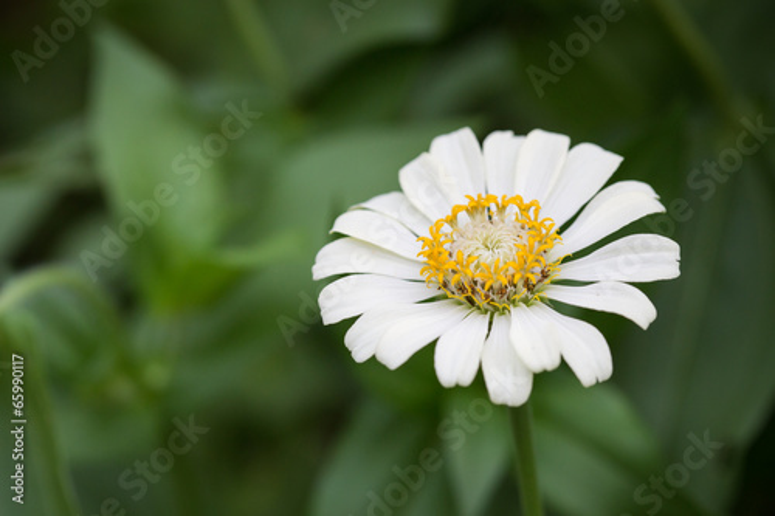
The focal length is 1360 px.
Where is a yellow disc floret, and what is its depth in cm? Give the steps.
Position in the image: (490, 251)
Endpoints: (425, 261), (558, 239)
Size in the image = sqrt((558 - 425)^2 + (261 - 239)^2) = 135 px
Actual size ≈ 2.2 cm
Distance = focal length * actual size / size in the image = 1360 * 2.2 / 135 = 22.2 cm
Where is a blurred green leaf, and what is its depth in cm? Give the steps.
Position in the image: (154, 166)
Endpoints: (113, 30), (188, 293)
Size in the image = sqrt((188 - 113)^2 + (293 - 30)^2) = 273 px
Actual size ≈ 6.6 cm
Distance = focal length * actual size / size in the image = 1360 * 6.6 / 273 = 32.9 cm
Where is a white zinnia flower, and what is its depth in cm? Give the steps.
Position in the image: (493, 259)
Endpoints: (323, 290), (676, 244)
Size in the image = sqrt((676 - 323)^2 + (290 - 244)^2) = 356 px
Actual size ≈ 5.7 cm
Distance = focal length * actual size / size in the image = 1360 * 5.7 / 356 = 21.8 cm
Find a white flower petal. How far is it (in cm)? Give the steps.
Position in the image: (628, 261)
Endpoints: (560, 270), (679, 253)
Size in the image = sqrt((679 - 560)^2 + (270 - 253)^2) = 120 px
Actual size ≈ 1.9 cm
Distance = focal length * actual size / size in the image = 1360 * 1.9 / 120 = 21.5 cm
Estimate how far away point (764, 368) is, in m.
0.288
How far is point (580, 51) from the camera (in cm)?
33.6
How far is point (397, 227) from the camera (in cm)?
23.0
